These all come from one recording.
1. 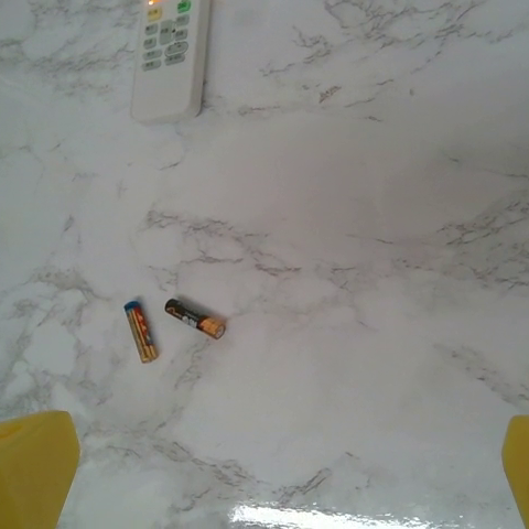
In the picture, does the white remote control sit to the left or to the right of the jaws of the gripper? Left
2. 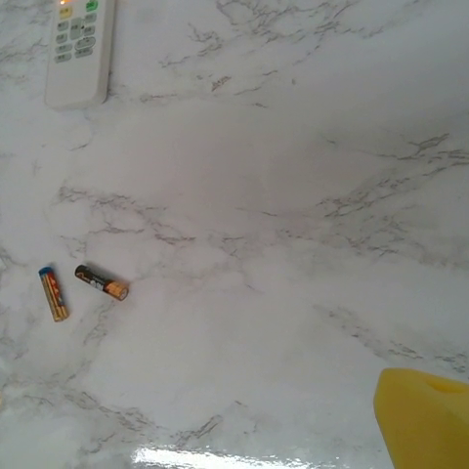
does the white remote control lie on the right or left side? Left
